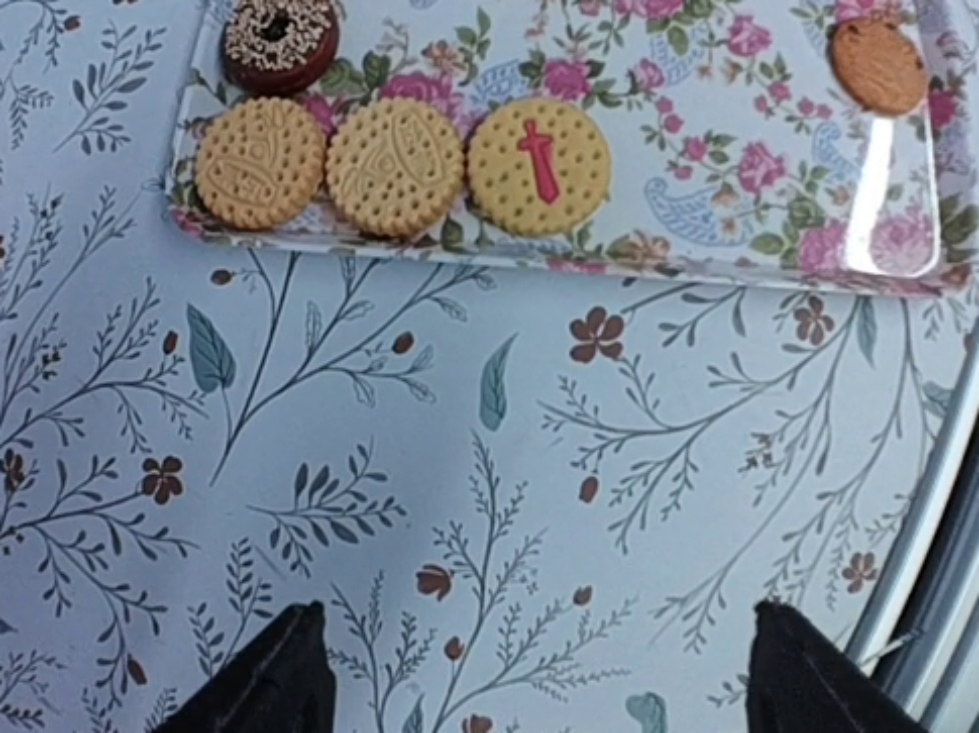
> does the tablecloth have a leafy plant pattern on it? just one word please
yes
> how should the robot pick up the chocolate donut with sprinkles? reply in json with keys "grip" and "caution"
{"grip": "hold it lightly by its sides", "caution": "don't squeeze hard or rub the topping, it could get squashed or smeared"}
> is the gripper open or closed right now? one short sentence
the gripper looks open, with its two fingers spread apart.
> whats the distance gripper tips -> the cookies near (396,166)
I need it in metres.
0.165
> How far are the tips of the gripper jaws from the pink-rose tray near (705,61), in metres?
0.210
